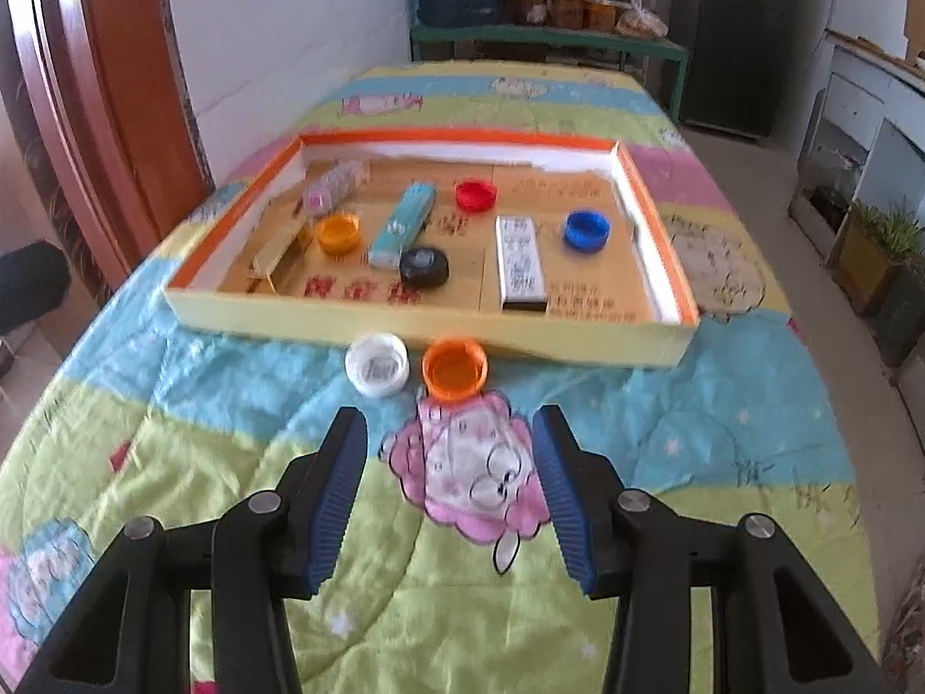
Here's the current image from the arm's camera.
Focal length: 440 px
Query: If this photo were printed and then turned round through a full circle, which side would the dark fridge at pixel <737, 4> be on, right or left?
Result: right
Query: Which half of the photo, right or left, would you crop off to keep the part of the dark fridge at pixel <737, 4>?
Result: left
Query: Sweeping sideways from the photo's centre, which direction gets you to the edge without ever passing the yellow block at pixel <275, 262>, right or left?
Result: right
